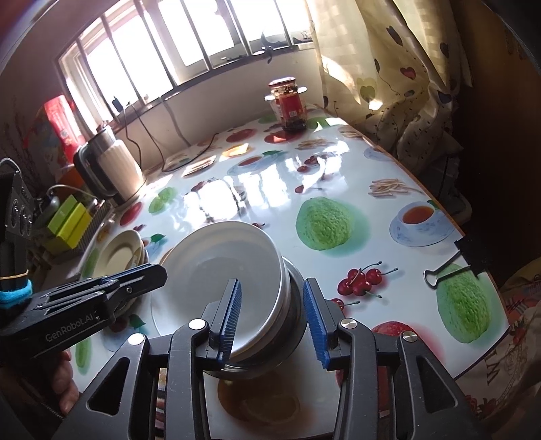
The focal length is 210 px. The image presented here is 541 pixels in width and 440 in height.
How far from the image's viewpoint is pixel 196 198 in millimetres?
393

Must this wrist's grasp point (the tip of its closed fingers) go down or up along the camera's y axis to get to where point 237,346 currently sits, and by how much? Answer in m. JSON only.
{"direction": "down", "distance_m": 0.030}

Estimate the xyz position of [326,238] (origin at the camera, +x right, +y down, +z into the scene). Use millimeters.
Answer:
(67, 10, 242)

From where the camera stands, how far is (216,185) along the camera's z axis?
15.75 inches

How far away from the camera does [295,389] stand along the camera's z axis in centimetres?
14.2

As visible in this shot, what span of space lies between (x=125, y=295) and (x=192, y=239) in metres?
0.079

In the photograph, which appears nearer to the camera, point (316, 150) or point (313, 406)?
point (313, 406)

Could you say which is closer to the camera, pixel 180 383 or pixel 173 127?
pixel 180 383

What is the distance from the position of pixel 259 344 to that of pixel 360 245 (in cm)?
16.0

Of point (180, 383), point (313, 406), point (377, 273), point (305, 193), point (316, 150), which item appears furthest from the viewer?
point (316, 150)

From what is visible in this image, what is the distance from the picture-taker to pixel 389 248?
0.204 meters

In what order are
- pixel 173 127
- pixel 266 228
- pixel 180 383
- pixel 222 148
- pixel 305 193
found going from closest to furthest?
1. pixel 180 383
2. pixel 266 228
3. pixel 305 193
4. pixel 222 148
5. pixel 173 127

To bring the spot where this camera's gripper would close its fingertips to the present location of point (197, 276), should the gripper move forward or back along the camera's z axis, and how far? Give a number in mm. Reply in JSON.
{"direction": "forward", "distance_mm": 34}

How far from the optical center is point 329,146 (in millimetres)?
378

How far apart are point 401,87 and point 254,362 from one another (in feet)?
2.255

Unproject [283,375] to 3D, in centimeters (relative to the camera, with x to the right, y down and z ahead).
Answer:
(1.2, 13.1, 15.4)

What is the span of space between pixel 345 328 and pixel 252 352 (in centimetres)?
6.9

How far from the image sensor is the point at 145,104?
0.555m

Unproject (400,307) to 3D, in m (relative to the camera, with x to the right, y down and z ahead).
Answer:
(0.124, 0.074, 0.159)

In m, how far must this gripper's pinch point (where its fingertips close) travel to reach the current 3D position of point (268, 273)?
0.012

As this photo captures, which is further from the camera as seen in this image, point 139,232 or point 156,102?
point 156,102

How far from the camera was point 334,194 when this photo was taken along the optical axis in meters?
0.284

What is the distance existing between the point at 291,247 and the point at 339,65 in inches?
21.59

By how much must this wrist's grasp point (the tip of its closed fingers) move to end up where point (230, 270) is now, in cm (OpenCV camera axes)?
(-3.2, -0.5, 2.8)

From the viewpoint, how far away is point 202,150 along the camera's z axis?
582 millimetres

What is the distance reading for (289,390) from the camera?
14.2 cm

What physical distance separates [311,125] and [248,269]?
45.6 cm
